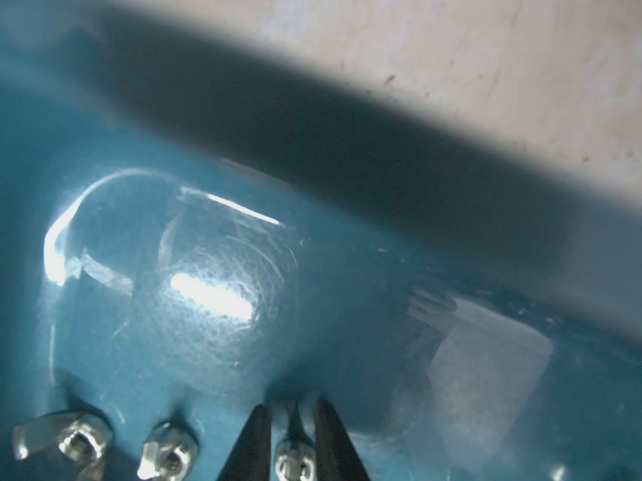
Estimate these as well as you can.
range to the spot at <329, 375> = 8.8 cm
real distance the spot at <393, 359> to the spot at <42, 270> = 11.5 cm
range to the spot at <42, 270> = 7.7 cm
distance camera to the spot at <2, 302> = 6.9 cm
measured distance the spot at <98, 222> to the spot at <329, 375> = 8.6 cm
